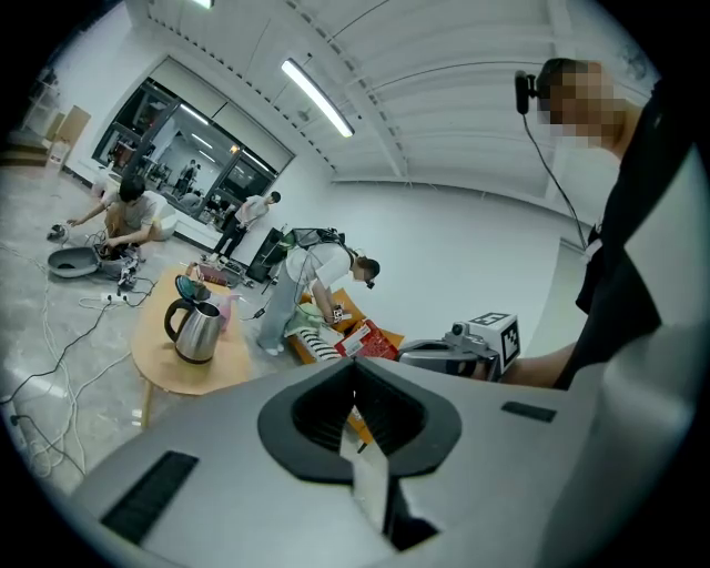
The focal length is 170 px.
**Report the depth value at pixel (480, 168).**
Roughly 1489 mm.

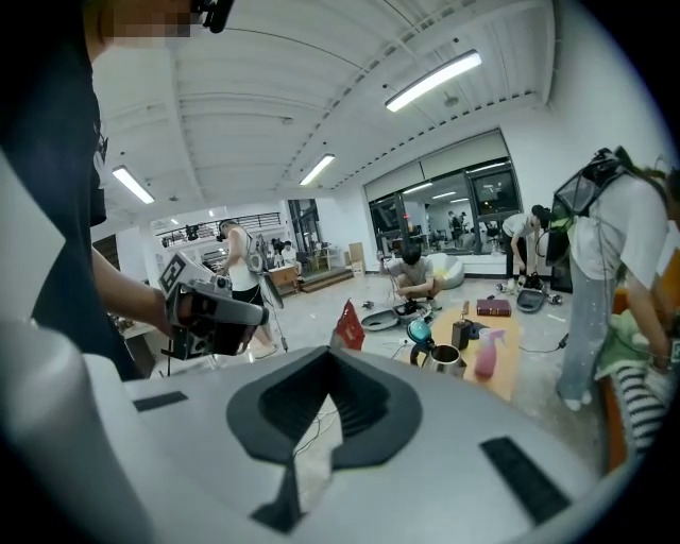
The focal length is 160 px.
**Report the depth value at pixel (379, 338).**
Roughly 1636 mm.

